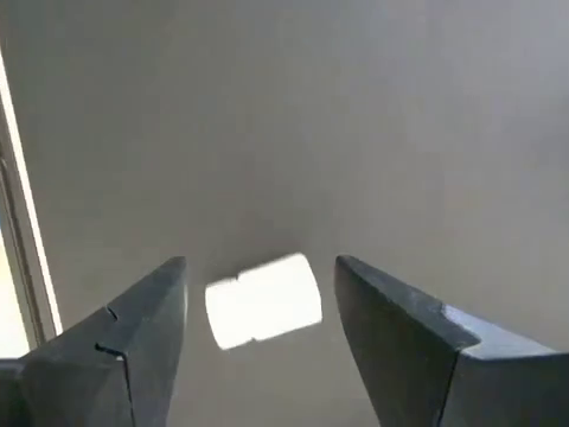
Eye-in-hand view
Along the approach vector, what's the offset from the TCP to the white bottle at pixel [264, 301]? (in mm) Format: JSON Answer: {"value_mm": 91}
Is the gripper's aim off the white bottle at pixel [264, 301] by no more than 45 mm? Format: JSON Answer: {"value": false}
